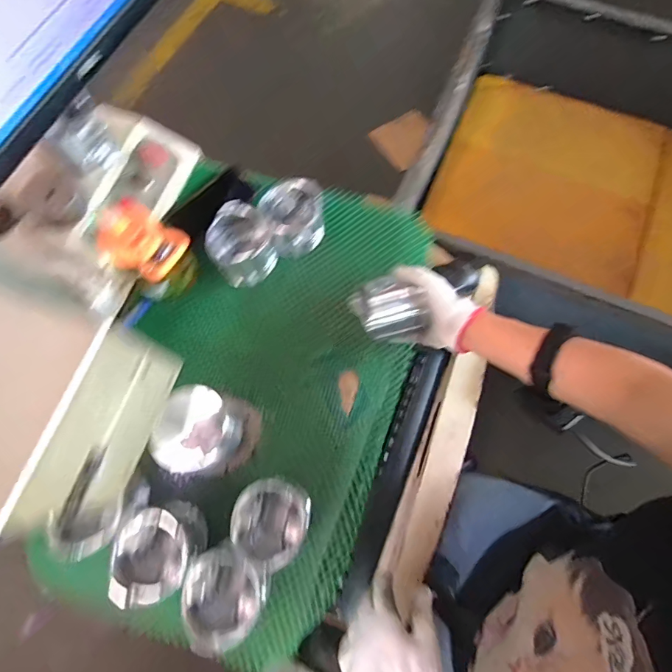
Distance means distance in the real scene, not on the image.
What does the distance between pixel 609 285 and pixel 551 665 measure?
3.762 ft

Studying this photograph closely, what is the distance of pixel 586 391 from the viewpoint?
417mm

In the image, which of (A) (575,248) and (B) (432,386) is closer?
(B) (432,386)

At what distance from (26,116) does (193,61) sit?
2.110 m

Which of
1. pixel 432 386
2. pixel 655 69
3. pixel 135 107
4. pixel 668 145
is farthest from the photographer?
pixel 135 107

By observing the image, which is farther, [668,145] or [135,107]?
[135,107]

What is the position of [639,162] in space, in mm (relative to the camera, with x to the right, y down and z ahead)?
(794, -453, 1078)

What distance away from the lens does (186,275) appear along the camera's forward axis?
0.653 m

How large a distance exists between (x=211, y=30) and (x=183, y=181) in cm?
192.2

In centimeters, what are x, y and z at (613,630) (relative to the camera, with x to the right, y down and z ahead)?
(15.5, 16.5, 23.1)

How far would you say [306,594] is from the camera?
572 mm

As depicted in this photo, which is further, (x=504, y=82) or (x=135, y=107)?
(x=135, y=107)

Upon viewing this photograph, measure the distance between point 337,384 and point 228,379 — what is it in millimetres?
162

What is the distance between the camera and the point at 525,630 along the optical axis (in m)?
0.278

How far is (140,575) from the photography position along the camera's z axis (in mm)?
493

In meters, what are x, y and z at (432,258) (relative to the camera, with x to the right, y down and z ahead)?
(0.168, -0.136, 0.723)

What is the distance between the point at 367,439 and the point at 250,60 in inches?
93.32

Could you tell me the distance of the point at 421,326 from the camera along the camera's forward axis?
1.874 ft

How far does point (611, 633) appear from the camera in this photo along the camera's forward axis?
0.759ft

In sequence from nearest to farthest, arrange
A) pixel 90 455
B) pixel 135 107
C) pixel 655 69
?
pixel 90 455, pixel 655 69, pixel 135 107

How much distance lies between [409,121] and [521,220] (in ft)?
2.499

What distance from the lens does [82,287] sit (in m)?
0.639

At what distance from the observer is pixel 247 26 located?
6.996ft
